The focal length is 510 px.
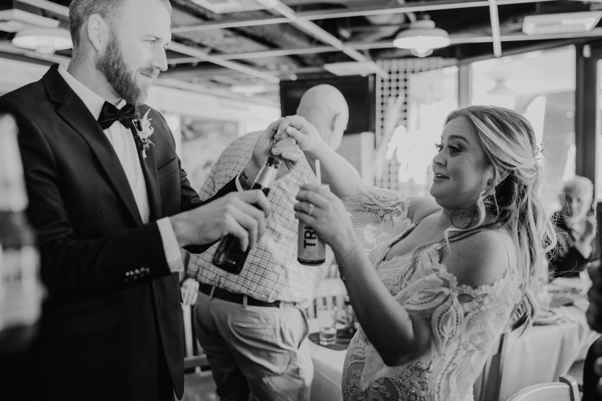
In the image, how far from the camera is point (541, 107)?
215 inches

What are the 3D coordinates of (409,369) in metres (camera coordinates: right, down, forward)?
(0.30, 0.47, 1.42)

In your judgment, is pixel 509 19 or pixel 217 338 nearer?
pixel 217 338

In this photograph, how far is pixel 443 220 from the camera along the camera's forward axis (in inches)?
64.0

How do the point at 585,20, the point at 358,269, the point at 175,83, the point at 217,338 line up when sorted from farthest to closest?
the point at 175,83, the point at 585,20, the point at 217,338, the point at 358,269

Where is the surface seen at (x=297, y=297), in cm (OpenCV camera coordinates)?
(-2, 50, 258)

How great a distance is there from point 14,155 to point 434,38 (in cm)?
376

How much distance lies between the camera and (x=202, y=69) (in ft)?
22.2

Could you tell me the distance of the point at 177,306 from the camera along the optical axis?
152 cm

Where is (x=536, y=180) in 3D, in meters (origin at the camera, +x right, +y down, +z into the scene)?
(0.72, -0.06, 1.55)

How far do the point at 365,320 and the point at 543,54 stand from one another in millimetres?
5068

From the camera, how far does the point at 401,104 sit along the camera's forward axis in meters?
5.38

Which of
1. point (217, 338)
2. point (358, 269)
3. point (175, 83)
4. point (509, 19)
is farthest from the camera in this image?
point (175, 83)

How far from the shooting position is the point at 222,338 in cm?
268

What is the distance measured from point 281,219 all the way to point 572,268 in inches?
103

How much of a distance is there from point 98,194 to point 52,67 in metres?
0.39

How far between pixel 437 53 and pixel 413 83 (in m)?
0.80

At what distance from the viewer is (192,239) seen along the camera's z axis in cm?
116

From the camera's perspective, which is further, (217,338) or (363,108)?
(363,108)

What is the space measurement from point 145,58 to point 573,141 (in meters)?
4.70

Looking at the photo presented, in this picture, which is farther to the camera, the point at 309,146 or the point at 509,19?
the point at 509,19

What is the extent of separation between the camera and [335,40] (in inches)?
199

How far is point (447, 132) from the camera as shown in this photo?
62.7 inches
